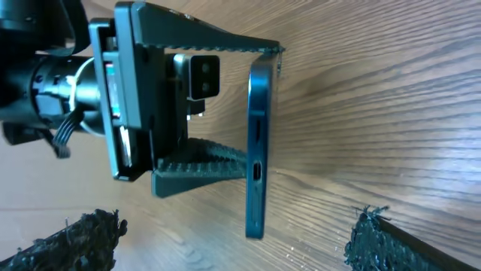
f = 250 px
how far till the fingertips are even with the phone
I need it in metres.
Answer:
0.010 m along the approach axis.
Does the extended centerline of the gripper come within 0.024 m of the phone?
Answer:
Nope
